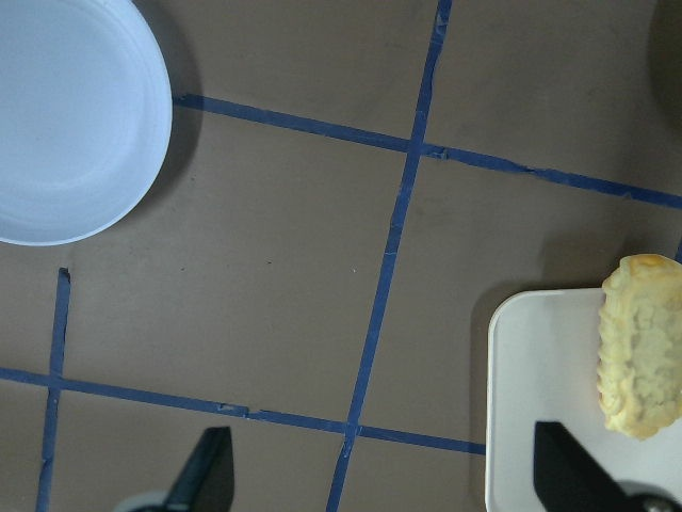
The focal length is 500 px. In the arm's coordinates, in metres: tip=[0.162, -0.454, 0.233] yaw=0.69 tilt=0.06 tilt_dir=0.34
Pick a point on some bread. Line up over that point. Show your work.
Bread: pixel (640, 325)
Where the gripper would land: (343, 290)
Error right in the picture ≈ 0.215 m
Error up in the picture ≈ -0.025 m
Picture right, in the arm's axes = (cos(yaw), sin(yaw)) = (cos(0.69), sin(0.69)) = (0.771, 0.637)
Picture up, in the arm's axes = (-sin(yaw), cos(yaw)) = (-0.637, 0.771)
Move = error right * picture right + error up * picture up = 0.215 * (0.771, 0.637) + (-0.025) * (-0.637, 0.771) = (0.182, 0.118) m
Target = tip + move = (0.162, -0.454) + (0.182, 0.118) = (0.344, -0.336) m
Length of the move = sqrt(0.182^2 + 0.118^2) = 0.217 m
Lined up before moving (within 0.02 m)? 0.217 >= 0.02, so no
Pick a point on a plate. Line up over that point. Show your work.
Plate: pixel (86, 104)
Where the gripper would land: (343, 290)
Error right in the picture ≈ -0.185 m
Error up in the picture ≈ 0.145 m
Picture right, in the arm's axes = (cos(yaw), sin(yaw)) = (cos(0.69), sin(0.69)) = (0.771, 0.637)
Picture up, in the arm's axes = (-sin(yaw), cos(yaw)) = (-0.637, 0.771)
Move = error right * picture right + error up * picture up = -0.185 * (0.771, 0.637) + 0.145 * (-0.637, 0.771) = (-0.235, -0.006) m
Target = tip + move = (0.162, -0.454) + (-0.235, -0.006) = (-0.073, -0.460) m
Length of the move = sqrt((-0.235)^2 + (-0.006)^2) = 0.235 m
Lined up before moving (within 0.02 m)? 0.235 >= 0.02, so no
